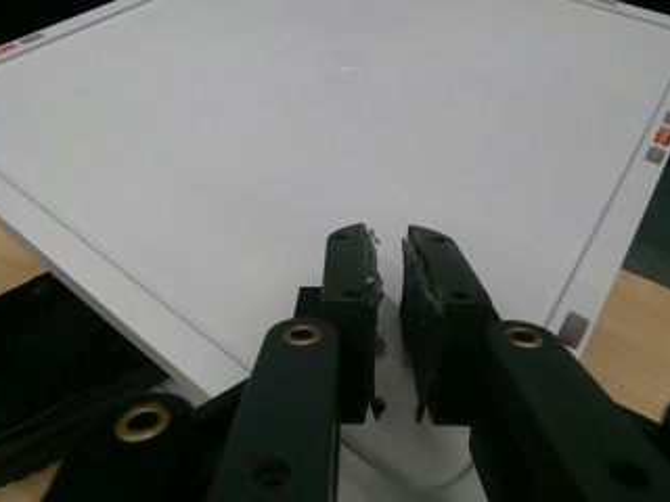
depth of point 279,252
About 13.3 cm.
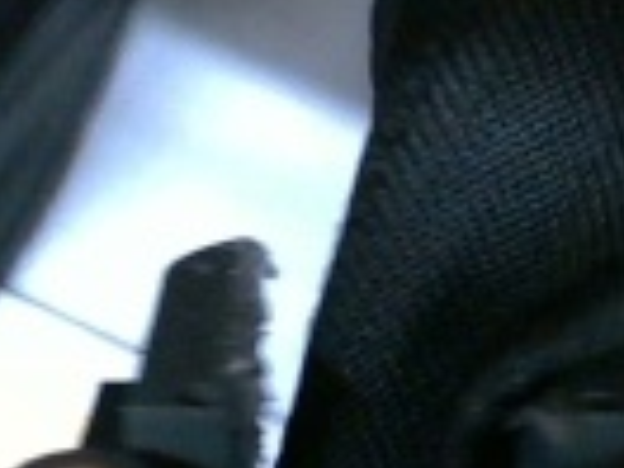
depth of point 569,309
About 8.5 cm.
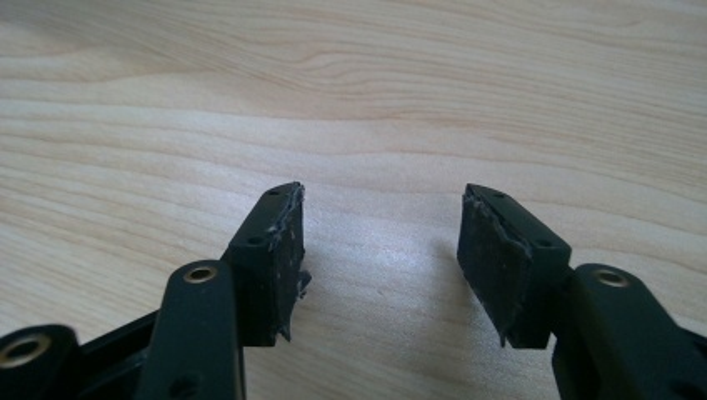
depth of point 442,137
About 13.7 cm.
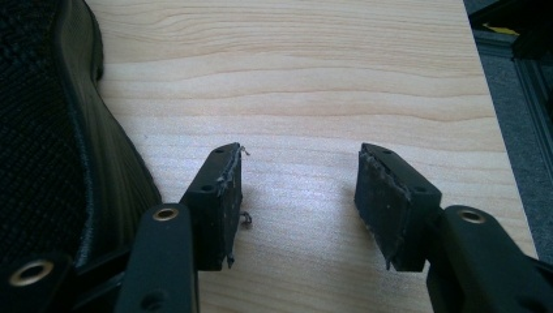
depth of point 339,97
About 13.8 cm.
